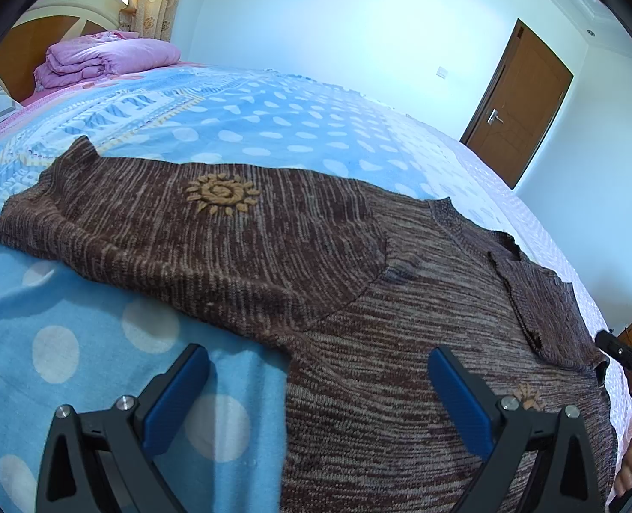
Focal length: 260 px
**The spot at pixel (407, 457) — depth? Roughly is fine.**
Around 8 centimetres.

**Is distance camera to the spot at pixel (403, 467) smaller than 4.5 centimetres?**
no

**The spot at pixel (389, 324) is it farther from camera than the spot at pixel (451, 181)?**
no

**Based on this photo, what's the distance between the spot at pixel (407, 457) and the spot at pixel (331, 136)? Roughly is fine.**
Close to 38 centimetres.

